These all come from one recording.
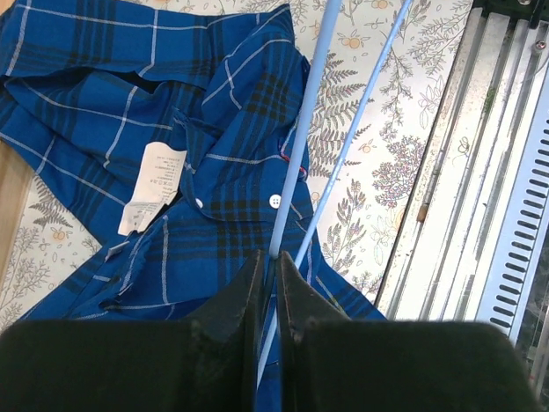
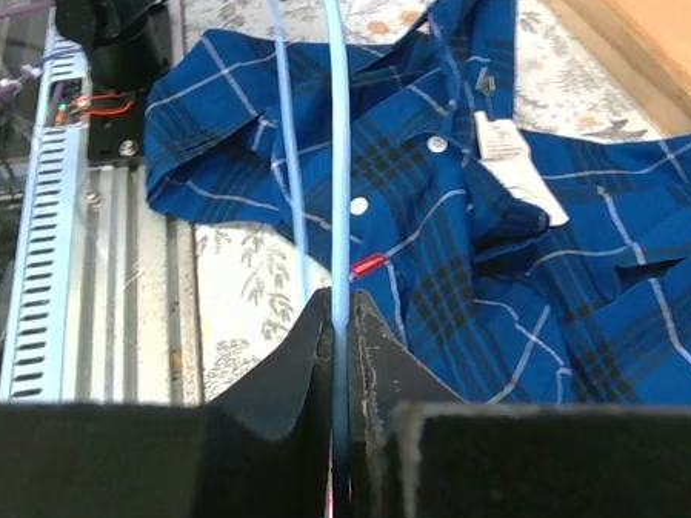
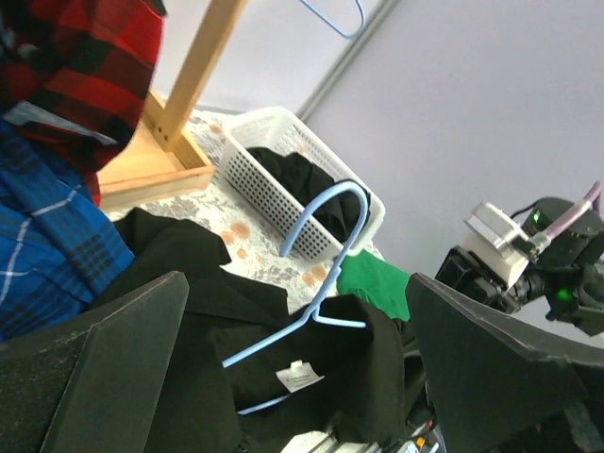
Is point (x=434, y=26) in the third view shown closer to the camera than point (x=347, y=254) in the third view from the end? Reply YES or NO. NO.
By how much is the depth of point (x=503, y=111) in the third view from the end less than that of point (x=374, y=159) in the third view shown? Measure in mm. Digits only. 627
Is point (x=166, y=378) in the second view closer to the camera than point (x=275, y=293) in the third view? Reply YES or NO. YES.
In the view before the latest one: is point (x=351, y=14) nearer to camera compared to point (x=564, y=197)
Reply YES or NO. NO.
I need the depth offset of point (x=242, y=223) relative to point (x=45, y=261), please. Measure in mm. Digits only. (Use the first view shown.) -92
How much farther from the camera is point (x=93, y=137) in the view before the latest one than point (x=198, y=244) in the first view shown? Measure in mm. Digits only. 210
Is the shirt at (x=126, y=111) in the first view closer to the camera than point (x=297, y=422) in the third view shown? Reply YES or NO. NO.
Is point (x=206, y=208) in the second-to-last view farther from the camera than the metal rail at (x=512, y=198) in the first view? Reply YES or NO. YES.
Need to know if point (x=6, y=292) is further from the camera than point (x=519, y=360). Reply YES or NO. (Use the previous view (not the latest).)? YES.
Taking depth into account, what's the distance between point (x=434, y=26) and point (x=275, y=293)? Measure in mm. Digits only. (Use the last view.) 721
